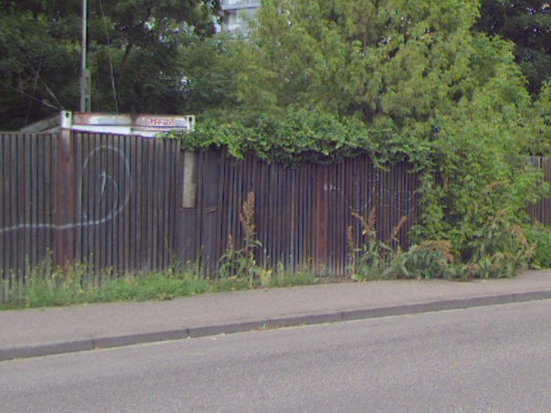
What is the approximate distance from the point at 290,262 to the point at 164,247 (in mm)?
2054

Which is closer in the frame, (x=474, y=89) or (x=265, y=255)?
(x=265, y=255)

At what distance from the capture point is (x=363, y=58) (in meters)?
14.9

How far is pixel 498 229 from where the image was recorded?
12883 millimetres

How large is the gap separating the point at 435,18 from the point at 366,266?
286 inches

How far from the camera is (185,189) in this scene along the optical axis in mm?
11003

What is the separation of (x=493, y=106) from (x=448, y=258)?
4.16 m

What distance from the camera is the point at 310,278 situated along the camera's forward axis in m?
11.4

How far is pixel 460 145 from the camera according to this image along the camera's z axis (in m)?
13.8

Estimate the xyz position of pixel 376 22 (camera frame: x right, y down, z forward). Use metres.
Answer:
(2.16, -3.74, 16.42)

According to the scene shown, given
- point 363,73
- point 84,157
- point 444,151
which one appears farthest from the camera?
point 363,73

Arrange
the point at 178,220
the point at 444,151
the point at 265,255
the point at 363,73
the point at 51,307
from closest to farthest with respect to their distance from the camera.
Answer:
1. the point at 51,307
2. the point at 178,220
3. the point at 265,255
4. the point at 444,151
5. the point at 363,73

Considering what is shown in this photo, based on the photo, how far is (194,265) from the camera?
1082 cm

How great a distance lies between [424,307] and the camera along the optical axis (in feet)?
32.1

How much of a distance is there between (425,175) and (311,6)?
434 centimetres

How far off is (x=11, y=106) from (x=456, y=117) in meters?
21.5

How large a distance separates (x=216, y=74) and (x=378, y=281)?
21068mm

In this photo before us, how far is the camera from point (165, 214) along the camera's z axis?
35.6ft

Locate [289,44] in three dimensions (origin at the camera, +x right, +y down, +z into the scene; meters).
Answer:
(0.32, -3.34, 16.77)

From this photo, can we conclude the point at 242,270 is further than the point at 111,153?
Yes

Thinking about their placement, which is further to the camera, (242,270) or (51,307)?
(242,270)

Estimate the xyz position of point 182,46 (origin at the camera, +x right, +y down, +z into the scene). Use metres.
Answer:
(-3.80, -6.37, 32.77)

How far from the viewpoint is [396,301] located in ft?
32.2
